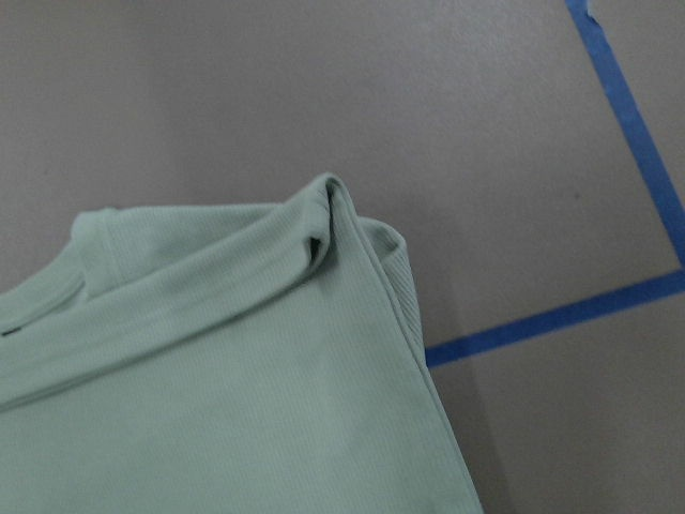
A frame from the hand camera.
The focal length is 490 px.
[request] If I drew a straight line from the spot at pixel (x=258, y=397) to the spot at pixel (x=250, y=20), how long would it be?
A. 22 centimeters
B. 14 centimeters
[reply] A. 22 centimeters
[request] At what distance from the camera does the spot at pixel (x=461, y=145) appear?
A. 13 centimeters
B. 3 centimeters
C. 25 centimeters
D. 6 centimeters
[reply] C. 25 centimeters
[request] Which one's nearer, the spot at pixel (x=605, y=405) or the spot at pixel (x=438, y=45)?
A. the spot at pixel (x=605, y=405)
B. the spot at pixel (x=438, y=45)
[reply] A. the spot at pixel (x=605, y=405)
[request] Check whether the spot at pixel (x=250, y=20) lies at a greater depth than the spot at pixel (x=609, y=119).
A. Yes
B. No
[reply] A. Yes
[request] Tell me the distance from the camera to the spot at pixel (x=457, y=49).
A. 115 centimeters
B. 26 centimeters
C. 242 centimeters
D. 54 centimeters
[reply] B. 26 centimeters
